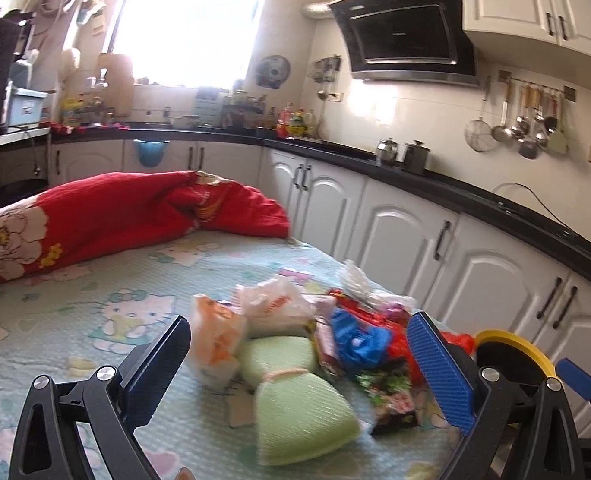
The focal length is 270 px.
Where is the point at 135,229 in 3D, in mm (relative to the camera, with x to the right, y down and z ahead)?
(-270, -20, 393)

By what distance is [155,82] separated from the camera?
143.7 centimetres

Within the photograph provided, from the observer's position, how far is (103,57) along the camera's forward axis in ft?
3.62

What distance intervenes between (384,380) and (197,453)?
0.574ft

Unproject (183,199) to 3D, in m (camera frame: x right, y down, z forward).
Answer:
(-0.208, -0.077, 0.462)

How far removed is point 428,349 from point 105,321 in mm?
308

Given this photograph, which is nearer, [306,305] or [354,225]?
[306,305]

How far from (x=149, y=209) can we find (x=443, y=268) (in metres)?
0.80

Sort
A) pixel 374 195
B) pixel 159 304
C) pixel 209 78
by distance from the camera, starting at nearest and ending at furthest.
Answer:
pixel 159 304 < pixel 374 195 < pixel 209 78

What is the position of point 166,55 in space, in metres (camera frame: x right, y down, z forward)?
(-0.911, -1.322, 1.392)

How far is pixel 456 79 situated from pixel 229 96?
5.010 feet

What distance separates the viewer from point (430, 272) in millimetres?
775

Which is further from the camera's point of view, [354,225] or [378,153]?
[378,153]

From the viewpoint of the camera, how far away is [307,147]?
1.20m

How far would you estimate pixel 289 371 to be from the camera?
205 millimetres

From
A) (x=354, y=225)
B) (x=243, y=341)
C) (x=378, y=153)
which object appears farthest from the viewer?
(x=378, y=153)

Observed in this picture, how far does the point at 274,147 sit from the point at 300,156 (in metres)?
0.26

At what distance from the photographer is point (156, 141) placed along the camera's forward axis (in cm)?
117.7

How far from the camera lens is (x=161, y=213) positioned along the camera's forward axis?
431 millimetres

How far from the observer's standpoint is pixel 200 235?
1.648 ft

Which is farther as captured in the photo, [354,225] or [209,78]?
[209,78]

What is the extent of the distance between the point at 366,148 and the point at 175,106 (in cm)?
135.4

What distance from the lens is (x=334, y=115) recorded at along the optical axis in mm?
1806
